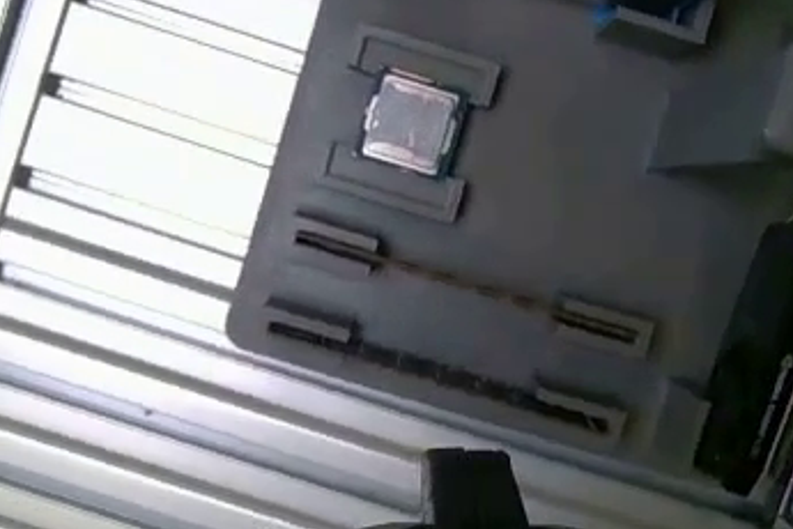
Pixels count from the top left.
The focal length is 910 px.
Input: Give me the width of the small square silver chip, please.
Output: 3.6 cm
